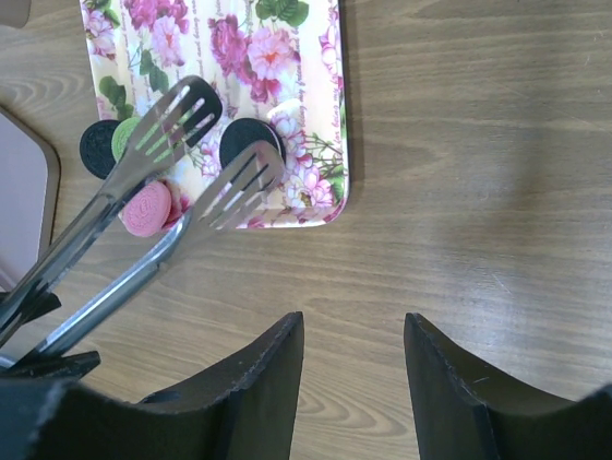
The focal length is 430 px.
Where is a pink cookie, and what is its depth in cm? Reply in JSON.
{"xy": [144, 217], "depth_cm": 31.7}
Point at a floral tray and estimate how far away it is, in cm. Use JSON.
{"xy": [267, 54], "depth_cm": 26.0}
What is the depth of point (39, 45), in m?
0.371
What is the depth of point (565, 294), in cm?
21.4
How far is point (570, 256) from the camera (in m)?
0.209
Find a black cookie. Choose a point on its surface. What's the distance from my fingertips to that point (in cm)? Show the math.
Where the fingertips would meet: at (350, 313), depth ≈ 14.9 cm
Black cookie: at (95, 142), depth ≈ 31.6 cm
Ahead = object depth − fingertip depth = 31.6 − 14.9 = 16.7 cm
Right of the fingertips ≈ -19.2 cm
Down from the fingertips ≈ -10.8 cm
Distance = √(ahead² + right² + down²) = √(16.7² + (-19.2)² + (-10.8)²) = 27.6 cm
